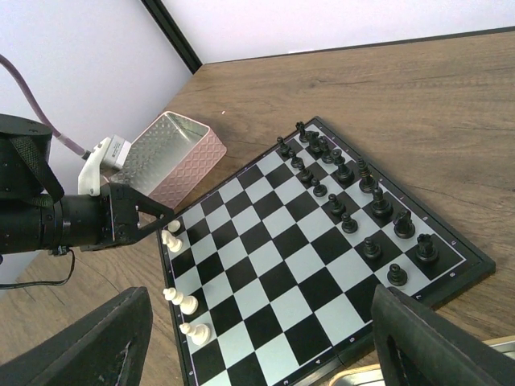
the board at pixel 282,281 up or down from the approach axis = down
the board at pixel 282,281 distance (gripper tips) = 22 cm
